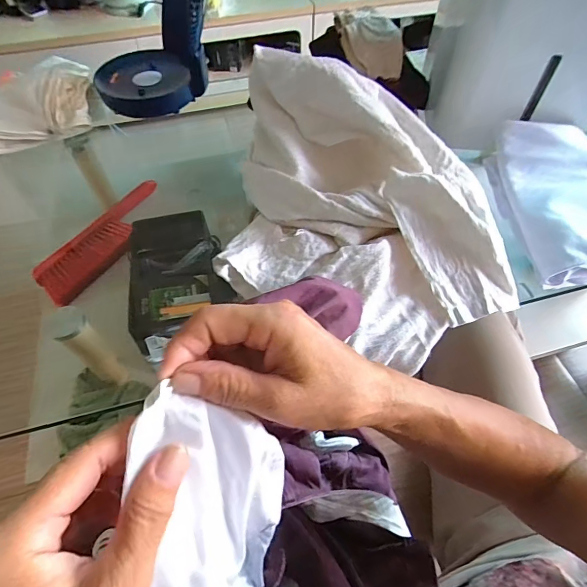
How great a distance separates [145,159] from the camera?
0.873 metres

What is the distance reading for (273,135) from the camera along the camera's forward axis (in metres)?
0.521

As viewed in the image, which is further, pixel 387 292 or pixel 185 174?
pixel 185 174

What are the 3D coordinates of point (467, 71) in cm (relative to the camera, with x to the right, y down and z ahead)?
(28.0, -35.7, 61.4)

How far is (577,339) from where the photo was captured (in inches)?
42.29

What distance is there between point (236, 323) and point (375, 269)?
27.7 cm

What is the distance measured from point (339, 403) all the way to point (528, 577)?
0.326m

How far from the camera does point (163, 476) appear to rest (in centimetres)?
17.1

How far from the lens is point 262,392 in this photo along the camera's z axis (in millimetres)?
203

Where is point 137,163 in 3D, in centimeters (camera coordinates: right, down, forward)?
(-35.8, -29.8, 87.7)

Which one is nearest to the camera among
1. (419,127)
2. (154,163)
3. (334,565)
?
(334,565)

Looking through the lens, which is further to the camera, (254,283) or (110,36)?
(110,36)

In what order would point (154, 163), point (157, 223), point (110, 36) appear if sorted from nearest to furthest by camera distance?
point (157, 223)
point (154, 163)
point (110, 36)

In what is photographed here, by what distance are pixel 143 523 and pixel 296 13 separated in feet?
5.815

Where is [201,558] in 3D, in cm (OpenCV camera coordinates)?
(-4.5, 12.9, 18.7)

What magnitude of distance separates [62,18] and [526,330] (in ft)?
6.399

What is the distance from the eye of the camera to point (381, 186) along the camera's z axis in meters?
0.499

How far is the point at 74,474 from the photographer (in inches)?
6.74

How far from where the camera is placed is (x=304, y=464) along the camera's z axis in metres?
0.367

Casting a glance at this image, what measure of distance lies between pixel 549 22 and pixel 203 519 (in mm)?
1021

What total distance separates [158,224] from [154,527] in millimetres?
619

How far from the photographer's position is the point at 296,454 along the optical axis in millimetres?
366

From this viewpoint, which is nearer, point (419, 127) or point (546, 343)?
point (419, 127)
